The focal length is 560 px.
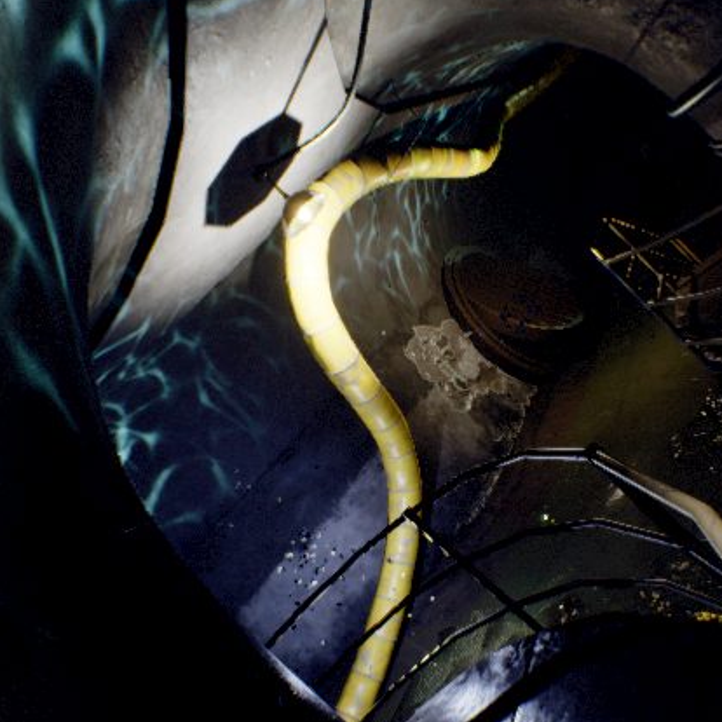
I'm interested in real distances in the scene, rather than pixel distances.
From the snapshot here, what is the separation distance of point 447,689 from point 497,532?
3409mm

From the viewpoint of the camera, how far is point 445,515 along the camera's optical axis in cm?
735

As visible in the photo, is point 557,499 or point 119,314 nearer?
point 119,314

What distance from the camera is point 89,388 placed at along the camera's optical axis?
7.86 feet

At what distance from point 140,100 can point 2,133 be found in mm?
1259

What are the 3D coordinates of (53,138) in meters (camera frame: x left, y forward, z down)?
(1.14, 2.34, -0.81)

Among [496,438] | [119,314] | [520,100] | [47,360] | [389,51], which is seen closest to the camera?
[47,360]

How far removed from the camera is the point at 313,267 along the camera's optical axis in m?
5.54

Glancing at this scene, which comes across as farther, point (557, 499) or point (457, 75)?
point (457, 75)

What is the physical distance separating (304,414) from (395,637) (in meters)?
3.03

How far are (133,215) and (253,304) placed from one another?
273 cm

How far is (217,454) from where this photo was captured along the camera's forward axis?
6.96m

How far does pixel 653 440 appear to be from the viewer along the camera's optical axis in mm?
6406

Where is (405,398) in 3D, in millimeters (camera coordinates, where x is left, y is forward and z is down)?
(-660, 7853, 579)

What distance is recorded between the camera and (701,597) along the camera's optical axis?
221 cm

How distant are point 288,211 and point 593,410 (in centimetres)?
600

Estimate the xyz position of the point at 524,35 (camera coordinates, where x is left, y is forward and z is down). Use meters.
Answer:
(-1.49, 5.25, -2.85)

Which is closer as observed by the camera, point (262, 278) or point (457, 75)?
point (262, 278)

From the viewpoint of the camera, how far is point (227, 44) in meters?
3.28

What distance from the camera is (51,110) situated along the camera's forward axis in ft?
7.61

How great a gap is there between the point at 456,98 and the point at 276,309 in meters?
3.91

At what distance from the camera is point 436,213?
406 inches

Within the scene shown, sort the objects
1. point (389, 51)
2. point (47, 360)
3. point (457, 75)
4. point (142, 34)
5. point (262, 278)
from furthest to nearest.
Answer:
point (457, 75), point (262, 278), point (389, 51), point (142, 34), point (47, 360)
